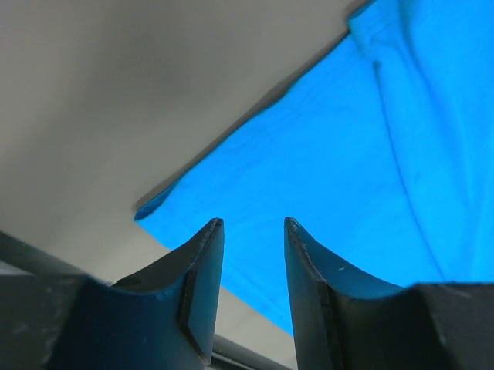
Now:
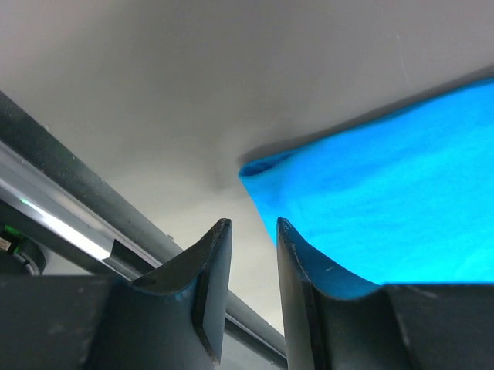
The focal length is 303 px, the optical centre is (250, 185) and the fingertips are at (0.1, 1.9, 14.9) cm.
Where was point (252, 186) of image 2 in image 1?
[149, 224]
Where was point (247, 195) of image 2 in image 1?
[146, 233]
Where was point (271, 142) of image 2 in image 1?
[153, 187]
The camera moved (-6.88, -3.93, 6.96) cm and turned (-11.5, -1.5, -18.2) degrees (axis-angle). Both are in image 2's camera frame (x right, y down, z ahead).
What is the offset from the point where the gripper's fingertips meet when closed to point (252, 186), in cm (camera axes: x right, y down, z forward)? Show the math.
In image 1: (149, 224)
Lens distortion: small
With the camera's turn undone = (149, 224) rotated by (11.5, 1.5, 18.2) degrees = (160, 132)
Shift in x = 160 − 252 = -92 px
Pixels from centre = 160 − 250 = -90 px
Depth = (focal length × move right − pixels from centre × move ahead) ÷ shift = (303 × (-6.88) − (-90) × 6.96) ÷ (-92) = (-2084.64 − (-626.4)) ÷ (-92) = -1458.24 ÷ (-92) = 15.9 cm
Right of the camera = (x − centre x) × depth ÷ focal length = (252 − 250) × 15.9 ÷ 303 = 0.1 cm
Down from the camera = (y − centre y) × depth ÷ focal length = (186 − 185) × 15.9 ÷ 303 = 0.1 cm
Offset = (right, down, depth) − fingertips = (0.1, 0.1, 15.9) − (0.1, 1.9, 14.9) = (0.0, -1.8, 1.0) cm
Between the fingers? no
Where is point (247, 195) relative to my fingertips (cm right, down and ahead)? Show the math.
In image 1: (146, 233)
Lens distortion: small
With the camera's turn undone = (146, 233) rotated by (11.5, 1.5, 18.2) degrees = (155, 139)
Shift in x = 155 − 247 = -92 px
Pixels from centre = 155 − 250 = -95 px
Depth = (focal length × move right − pixels from centre × move ahead) ÷ shift = (303 × (-6.88) − (-95) × 6.96) ÷ (-92) = (-2084.64 − (-661.2)) ÷ (-92) = -1423.44 ÷ (-92) = 15.5 cm
Right of the camera = (x − centre x) × depth ÷ focal length = (247 − 250) × 15.5 ÷ 303 = -0.2 cm
Down from the camera = (y − centre y) × depth ÷ focal length = (195 − 185) × 15.5 ÷ 303 = 0.5 cm
Offset = (right, down, depth) − fingertips = (-0.2, 0.5, 15.5) − (0.1, 1.9, 14.9) = (-0.3, -1.4, 0.6) cm
Between the fingers? maybe
